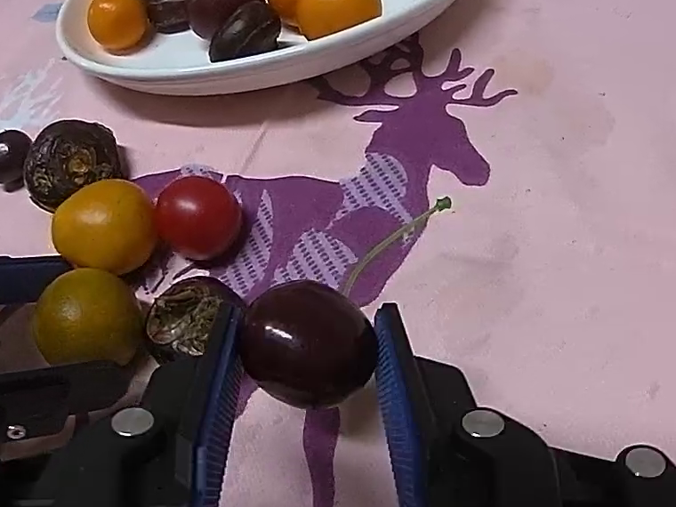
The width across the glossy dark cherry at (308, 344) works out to 1.1 inches.
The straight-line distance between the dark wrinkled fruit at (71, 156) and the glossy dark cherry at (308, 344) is 6.1 inches.
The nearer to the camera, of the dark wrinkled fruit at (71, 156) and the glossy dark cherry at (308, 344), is the glossy dark cherry.
